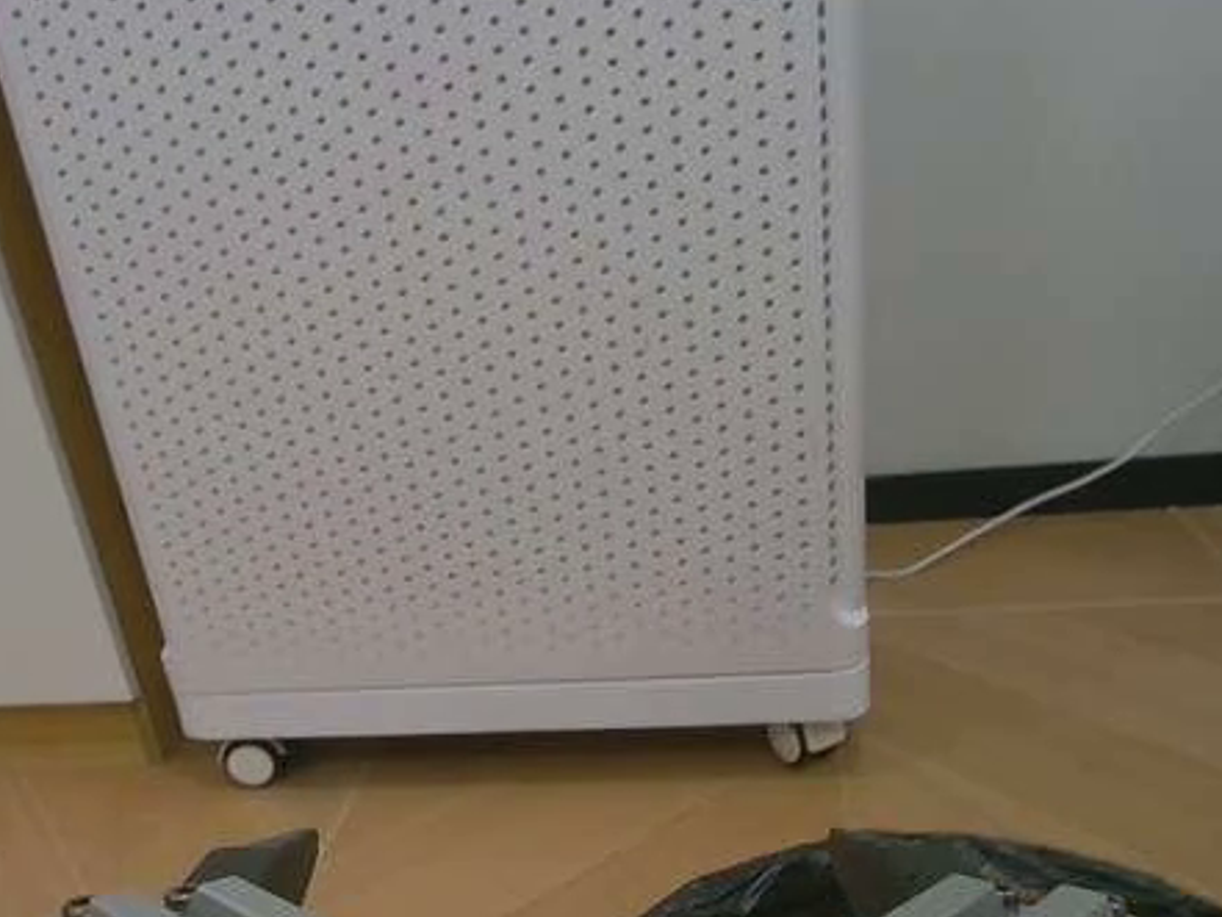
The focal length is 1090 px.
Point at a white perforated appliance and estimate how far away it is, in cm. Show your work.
Pixel: (450, 223)
Edge pixels: (83, 349), (853, 335)
Apparent size = √((853 - 83)² + (349 - 335)²) = 770 px
Real size ≈ 53.8 cm
Depth = focal length · real size / apparent size = 1090 · 53.8 / 770 = 76.2 cm
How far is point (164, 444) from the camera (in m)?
0.811
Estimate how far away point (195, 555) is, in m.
0.847
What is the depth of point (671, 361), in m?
0.722
